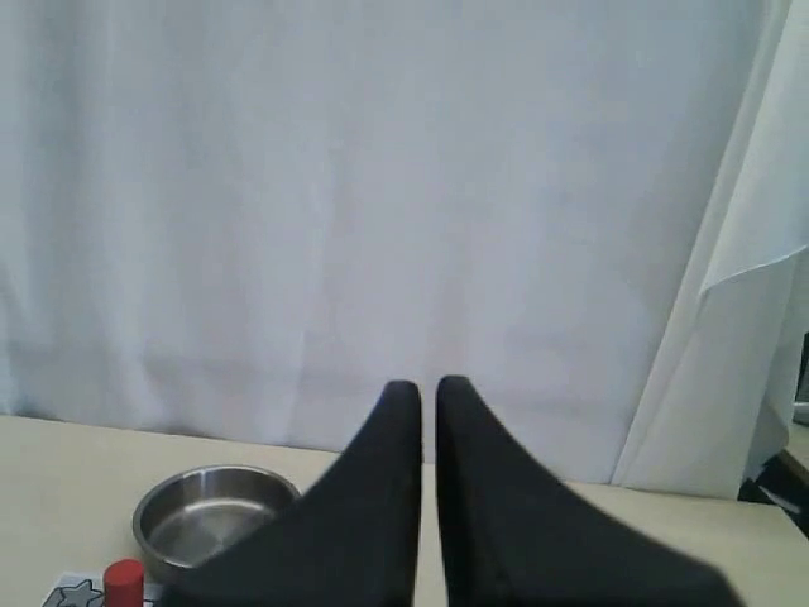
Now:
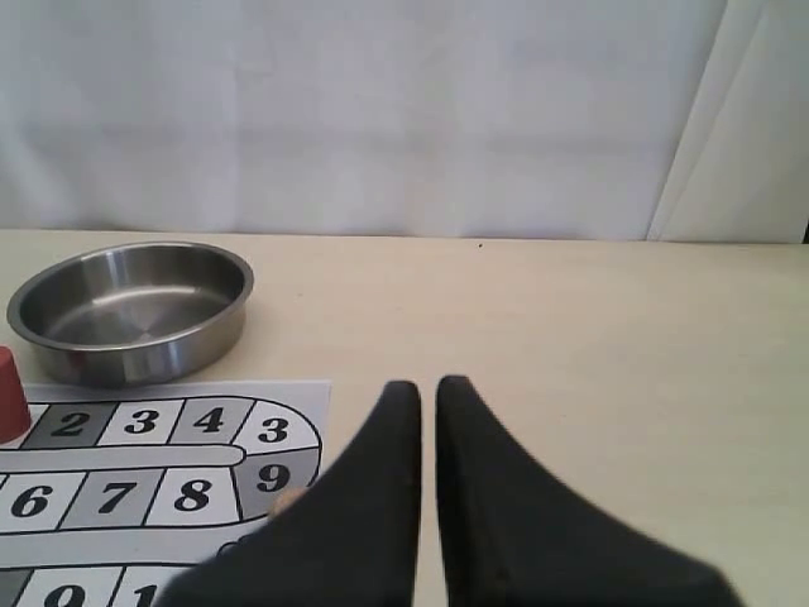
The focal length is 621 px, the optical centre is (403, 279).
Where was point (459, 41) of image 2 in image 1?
[470, 328]
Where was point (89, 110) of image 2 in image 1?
[194, 349]
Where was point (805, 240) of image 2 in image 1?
[739, 497]
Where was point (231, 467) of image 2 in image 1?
out of view
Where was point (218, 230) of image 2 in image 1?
[272, 442]
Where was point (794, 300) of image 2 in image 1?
[720, 556]
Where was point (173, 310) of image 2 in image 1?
[242, 524]
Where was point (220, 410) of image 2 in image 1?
out of view
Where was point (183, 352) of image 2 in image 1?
hidden
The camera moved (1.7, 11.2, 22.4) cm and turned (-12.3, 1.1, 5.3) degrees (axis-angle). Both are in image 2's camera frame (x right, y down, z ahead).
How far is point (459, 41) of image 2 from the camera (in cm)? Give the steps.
In image 1: (470, 328)
Lens distortion: small
Without the rotation = (470, 328) rotated by (12.3, -1.1, -5.3) degrees = (456, 188)
Disparity in y = 188 - 41 = 147 px
Pixels from centre = 188 - 279 = -91 px
Depth = (focal length * move down - pixels from centre * move ahead) / disparity = (621 * 11.2 - (-91) * 22.4) / 147 = (6955.2 - (-2038.4)) / 147 = 8993.6 / 147 = 61.2 cm
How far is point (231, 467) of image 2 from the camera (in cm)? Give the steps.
In image 1: out of view, so can't triangulate
Estimated depth ~ 39.2 cm
